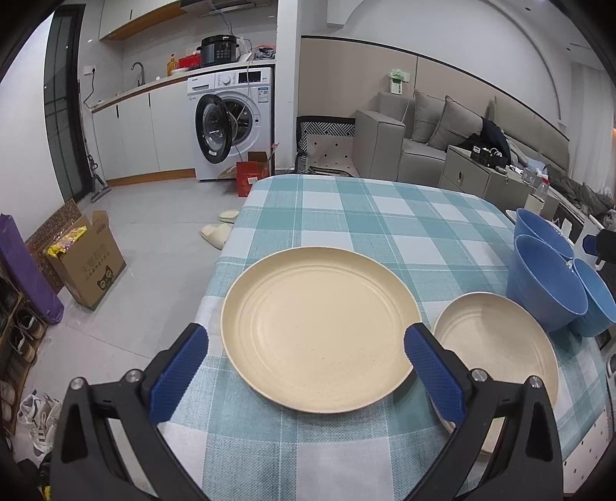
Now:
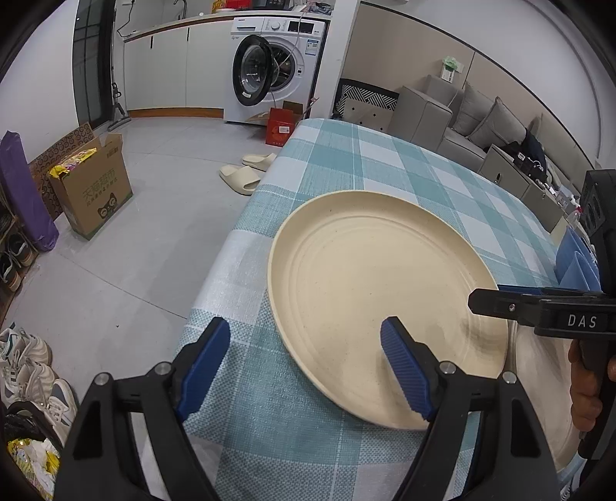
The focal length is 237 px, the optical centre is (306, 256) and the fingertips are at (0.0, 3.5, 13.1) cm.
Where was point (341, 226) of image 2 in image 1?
[277, 279]
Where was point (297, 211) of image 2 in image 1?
[239, 277]
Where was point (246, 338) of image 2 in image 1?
[217, 366]
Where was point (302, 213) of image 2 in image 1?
[244, 278]
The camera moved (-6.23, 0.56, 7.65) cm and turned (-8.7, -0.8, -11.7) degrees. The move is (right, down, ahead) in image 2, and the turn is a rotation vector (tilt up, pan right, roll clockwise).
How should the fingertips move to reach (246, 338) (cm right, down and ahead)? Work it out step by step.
In image 1: (217, 366)
Lens distortion: too large to triangulate
Depth ≈ 13.2 cm
Right of the camera ≈ -3.5 cm
Down from the camera ≈ 4.9 cm
Offset = (right, down, depth) - fingertips = (-3.5, 4.9, 13.2) - (0.0, 3.5, 13.1) = (-3.5, 1.4, 0.1) cm
Between the fingers? maybe
